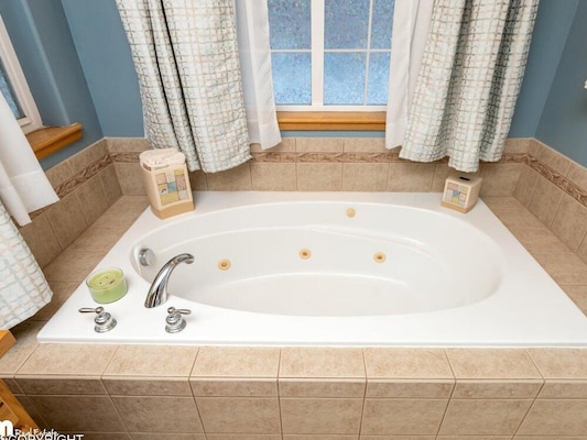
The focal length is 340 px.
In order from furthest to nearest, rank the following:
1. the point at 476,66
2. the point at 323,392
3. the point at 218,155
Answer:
the point at 218,155
the point at 476,66
the point at 323,392

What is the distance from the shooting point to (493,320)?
1044 millimetres

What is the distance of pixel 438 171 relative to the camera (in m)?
1.76

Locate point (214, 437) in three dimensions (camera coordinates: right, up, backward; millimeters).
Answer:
(-251, -696, -1101)

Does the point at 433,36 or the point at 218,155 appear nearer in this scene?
the point at 433,36

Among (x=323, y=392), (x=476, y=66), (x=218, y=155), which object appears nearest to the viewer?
(x=323, y=392)

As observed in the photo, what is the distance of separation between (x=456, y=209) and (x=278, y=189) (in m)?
0.93

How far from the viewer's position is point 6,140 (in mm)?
1012

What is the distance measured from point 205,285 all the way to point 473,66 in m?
1.56

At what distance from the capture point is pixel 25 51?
4.71 feet

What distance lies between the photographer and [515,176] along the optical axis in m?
1.75

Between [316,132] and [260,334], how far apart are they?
3.47 feet

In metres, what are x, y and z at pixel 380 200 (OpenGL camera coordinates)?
(0.46, 0.10, -1.77)

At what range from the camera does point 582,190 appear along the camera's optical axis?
1.34 m

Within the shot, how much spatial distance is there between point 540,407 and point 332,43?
164 centimetres

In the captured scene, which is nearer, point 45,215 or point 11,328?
point 11,328

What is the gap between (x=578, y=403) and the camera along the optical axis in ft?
3.02

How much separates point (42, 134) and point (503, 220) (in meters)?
2.09

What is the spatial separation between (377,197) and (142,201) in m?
1.25

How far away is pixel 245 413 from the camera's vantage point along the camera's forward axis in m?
1.02

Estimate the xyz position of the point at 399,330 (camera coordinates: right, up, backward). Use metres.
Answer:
(0.33, -0.34, -1.02)

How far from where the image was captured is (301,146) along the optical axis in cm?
175

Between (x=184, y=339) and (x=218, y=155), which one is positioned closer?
(x=184, y=339)
